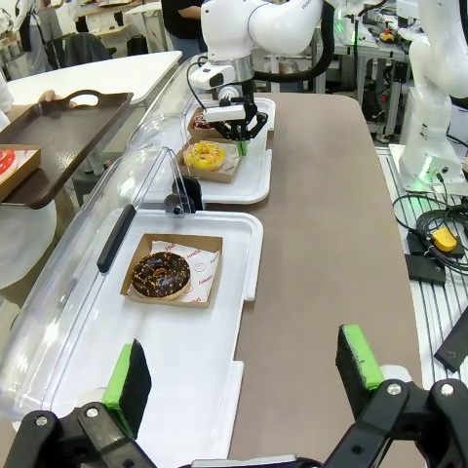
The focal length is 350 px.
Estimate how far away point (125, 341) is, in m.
0.491
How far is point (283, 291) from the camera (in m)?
0.537
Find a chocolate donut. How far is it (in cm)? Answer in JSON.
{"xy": [162, 275], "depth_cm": 54.7}
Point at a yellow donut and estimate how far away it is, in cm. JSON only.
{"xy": [205, 155], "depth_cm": 75.2}
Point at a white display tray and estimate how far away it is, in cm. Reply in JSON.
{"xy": [189, 343], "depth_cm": 48.0}
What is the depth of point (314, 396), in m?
0.417
